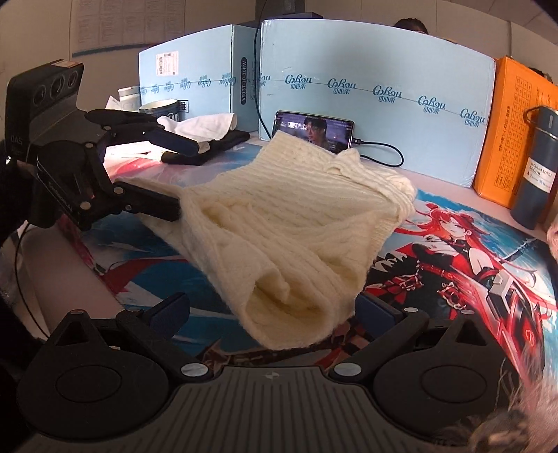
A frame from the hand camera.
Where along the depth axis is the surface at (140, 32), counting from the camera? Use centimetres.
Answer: From the viewpoint of this photo, the surface at (140, 32) is 151.5 centimetres away.
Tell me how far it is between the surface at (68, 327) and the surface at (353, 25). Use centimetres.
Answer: The distance from the surface at (68, 327) to the surface at (353, 25) is 51.4 centimetres.
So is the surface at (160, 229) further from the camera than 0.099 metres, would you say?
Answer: yes
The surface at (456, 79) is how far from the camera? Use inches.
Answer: Seen from the camera, the surface at (456, 79) lies at a depth of 11.7 inches.
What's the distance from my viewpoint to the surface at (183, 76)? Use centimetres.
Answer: The z-distance from the camera to the surface at (183, 76) is 57.5 centimetres.
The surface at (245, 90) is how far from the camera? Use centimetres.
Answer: In camera coordinates, the surface at (245, 90) has a depth of 52.4 centimetres.
